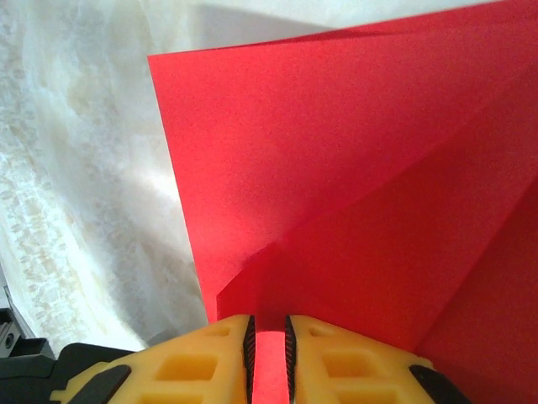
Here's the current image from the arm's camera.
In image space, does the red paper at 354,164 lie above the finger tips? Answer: Yes.
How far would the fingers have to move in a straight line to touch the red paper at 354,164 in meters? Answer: Straight-line range from the fingertips to the red paper at 354,164: 0.05 m.
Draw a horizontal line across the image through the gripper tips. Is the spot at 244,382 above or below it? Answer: The spot at 244,382 appears below the gripper tips in the image.
